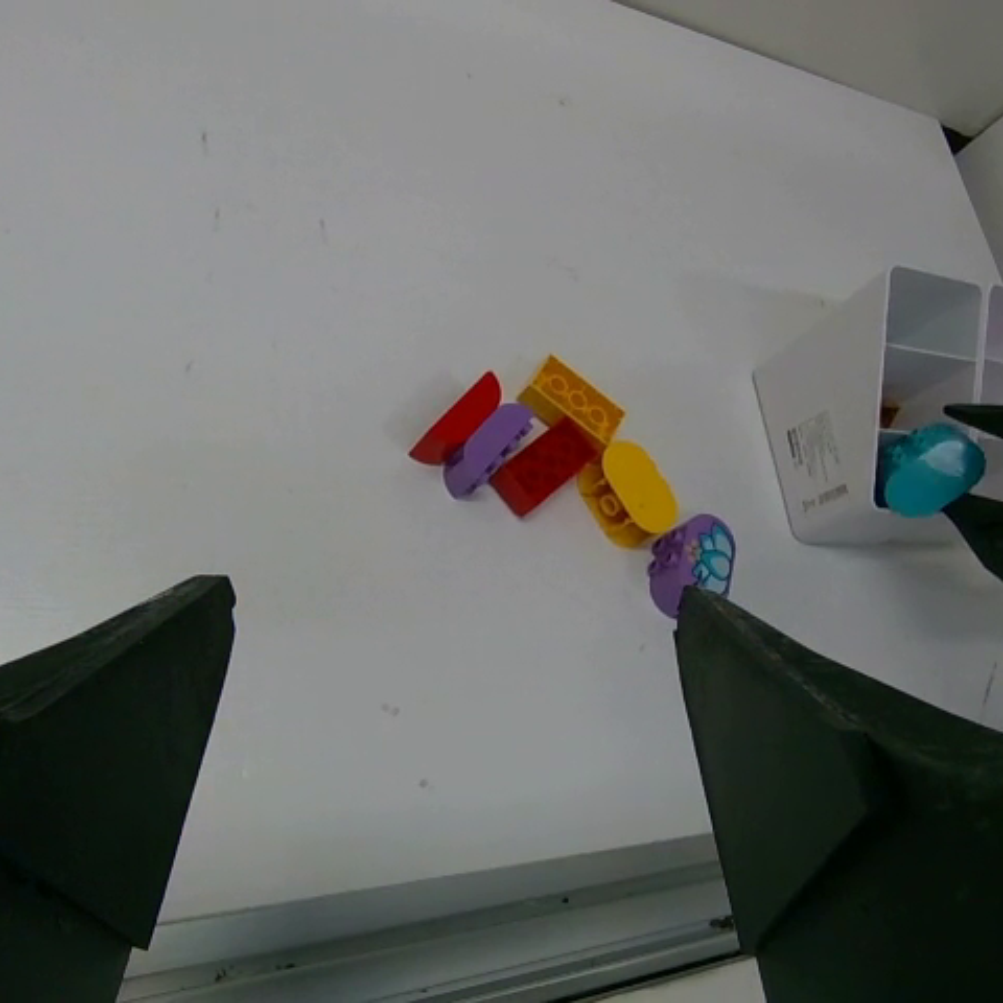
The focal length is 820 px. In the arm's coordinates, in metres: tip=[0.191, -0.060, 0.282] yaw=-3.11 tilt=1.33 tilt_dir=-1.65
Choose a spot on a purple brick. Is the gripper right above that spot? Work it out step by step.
Purple brick: at (479, 458)
Where the gripper would land: (222, 767)
Gap right in the picture: about 0.113 m
Gap up in the picture: about 0.169 m
Picture right, in the arm's axes = (cos(yaw), sin(yaw)) = (cos(-3.11), sin(-3.11)) = (-1.000, -0.032)
Picture up, in the arm's axes = (-sin(yaw), cos(yaw)) = (0.032, -1.000)
Move = gap right * picture right + gap up * picture up = 0.113 * (-1.000, -0.032) + 0.169 * (0.032, -1.000) = (-0.108, -0.173) m
New position = tip + move = (0.191, -0.060) + (-0.108, -0.173) = (0.083, -0.233) m
Length of the move = sqrt((-0.108)^2 + (-0.173)^2) = 0.204 m
Lined up (within 0.02 m)? 0.204 >= 0.02, so no
